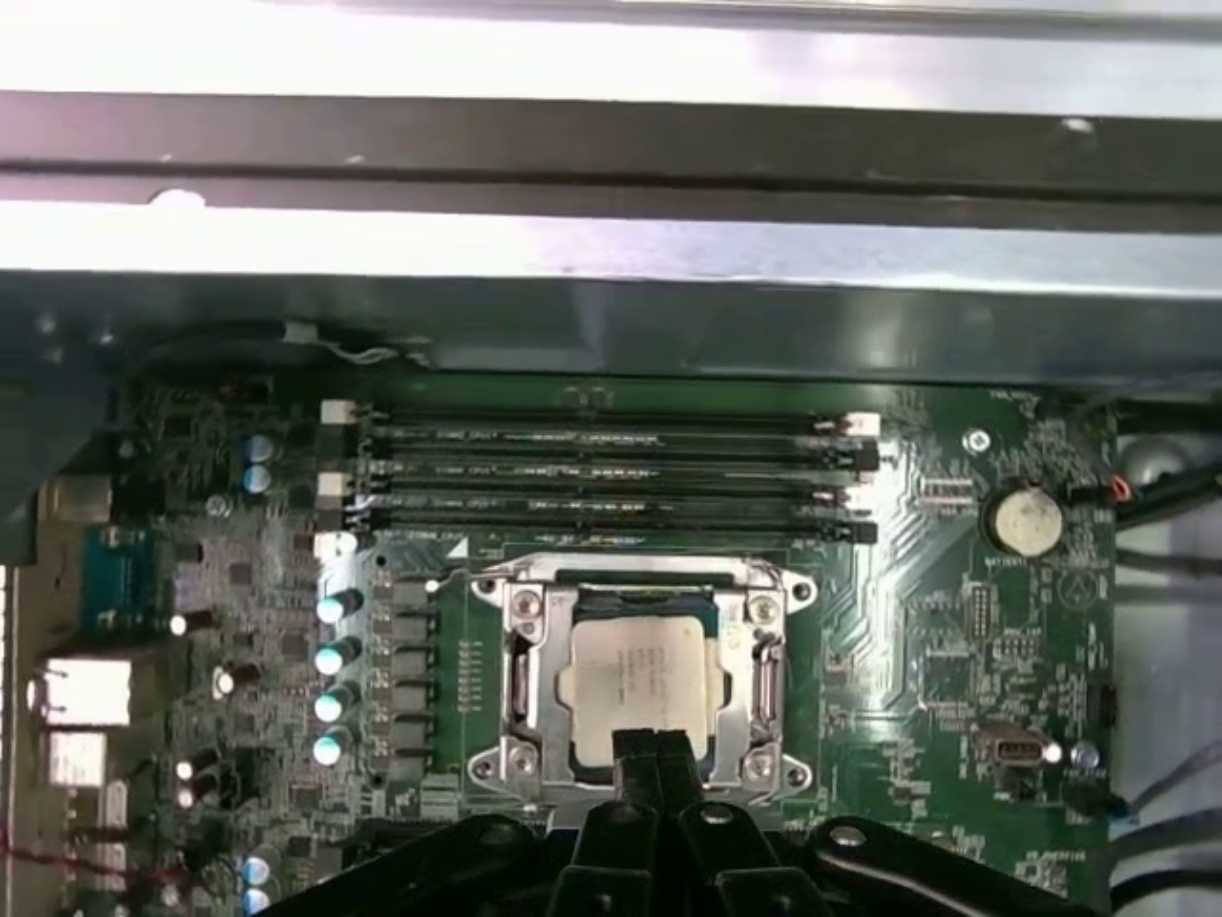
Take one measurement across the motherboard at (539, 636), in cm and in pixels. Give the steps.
True span ≈ 30.4 cm
Endpoints: (63, 646), (1111, 625)
Apparent span = sqrt((1111 - 63)^2 + (646 - 625)^2) = 1048 px
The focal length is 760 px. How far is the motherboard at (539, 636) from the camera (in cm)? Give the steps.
Depth = focal length * true span / apparent span = 760 * 30.4 / 1048 = 22.0 cm
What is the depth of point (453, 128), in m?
0.08
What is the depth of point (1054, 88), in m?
0.08
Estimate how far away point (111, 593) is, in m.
0.22
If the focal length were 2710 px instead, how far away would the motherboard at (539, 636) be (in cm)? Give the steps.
Depth = focal length * true span / apparent span = 2710 * 30.4 / 1048 = 78.6 cm
